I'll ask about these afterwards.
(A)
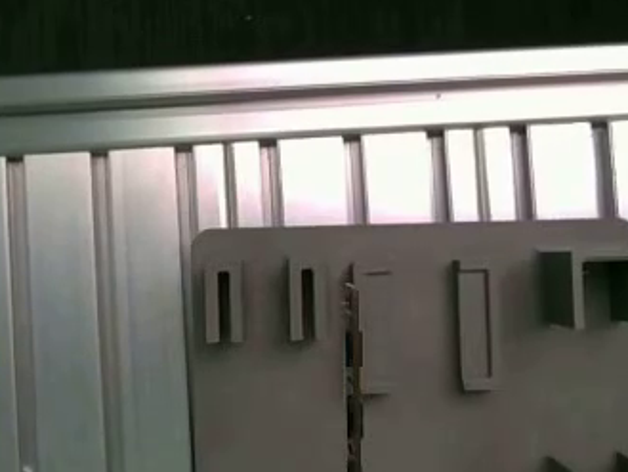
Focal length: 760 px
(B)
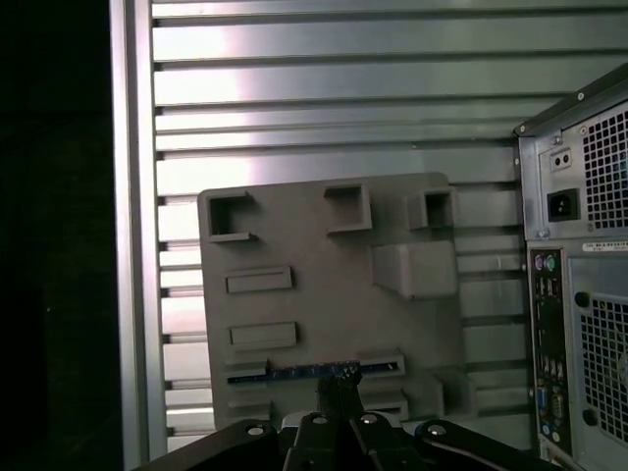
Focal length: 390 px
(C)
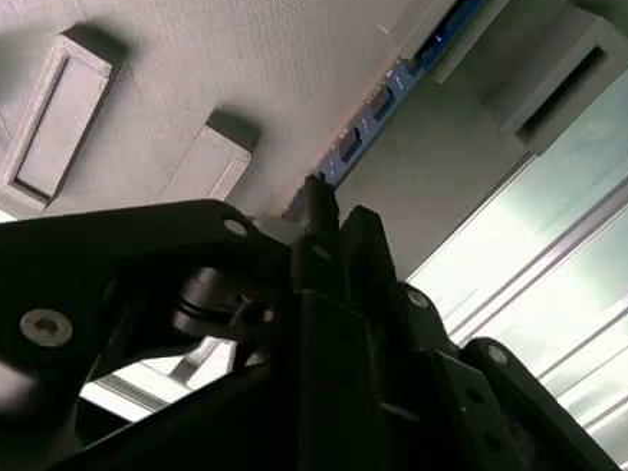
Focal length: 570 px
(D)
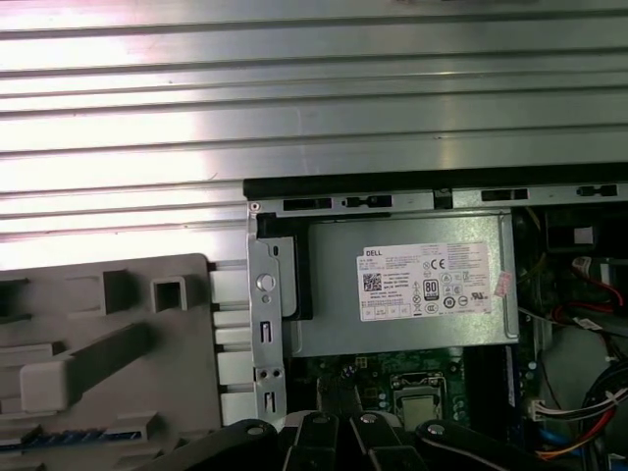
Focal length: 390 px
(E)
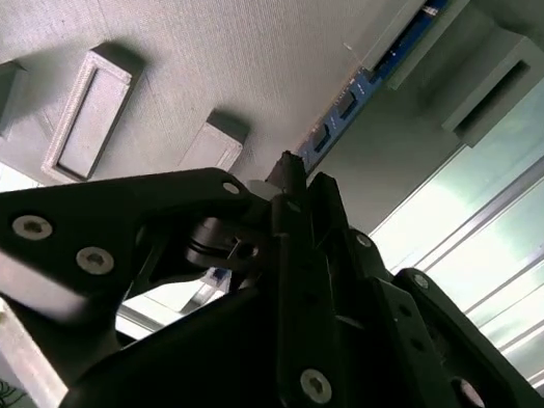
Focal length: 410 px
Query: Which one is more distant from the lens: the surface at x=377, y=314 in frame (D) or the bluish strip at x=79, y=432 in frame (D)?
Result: The bluish strip at x=79, y=432 in frame (D)
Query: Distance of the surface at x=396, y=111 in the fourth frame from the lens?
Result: 39 cm
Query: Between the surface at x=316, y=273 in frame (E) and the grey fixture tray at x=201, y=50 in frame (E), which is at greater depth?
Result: The grey fixture tray at x=201, y=50 in frame (E)
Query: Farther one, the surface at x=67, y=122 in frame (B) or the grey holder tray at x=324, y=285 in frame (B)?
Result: The surface at x=67, y=122 in frame (B)
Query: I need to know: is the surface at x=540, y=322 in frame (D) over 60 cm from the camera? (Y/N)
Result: N
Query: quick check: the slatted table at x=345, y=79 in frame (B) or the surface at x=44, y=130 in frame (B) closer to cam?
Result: The slatted table at x=345, y=79 in frame (B)
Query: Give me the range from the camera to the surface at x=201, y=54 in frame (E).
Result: 15 cm
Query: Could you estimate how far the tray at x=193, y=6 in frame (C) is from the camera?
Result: 16 cm
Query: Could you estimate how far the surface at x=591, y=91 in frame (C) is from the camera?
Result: 15 cm
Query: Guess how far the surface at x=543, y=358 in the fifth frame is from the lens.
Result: 24 cm
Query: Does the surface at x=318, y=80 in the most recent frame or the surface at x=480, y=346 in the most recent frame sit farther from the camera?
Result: The surface at x=318, y=80 in the most recent frame
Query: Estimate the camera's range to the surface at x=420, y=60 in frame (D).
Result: 39 cm
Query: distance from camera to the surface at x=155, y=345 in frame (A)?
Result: 35 cm
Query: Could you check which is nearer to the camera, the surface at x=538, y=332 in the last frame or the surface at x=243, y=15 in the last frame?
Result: The surface at x=243, y=15 in the last frame
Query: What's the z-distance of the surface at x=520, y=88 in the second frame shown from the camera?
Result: 35 cm
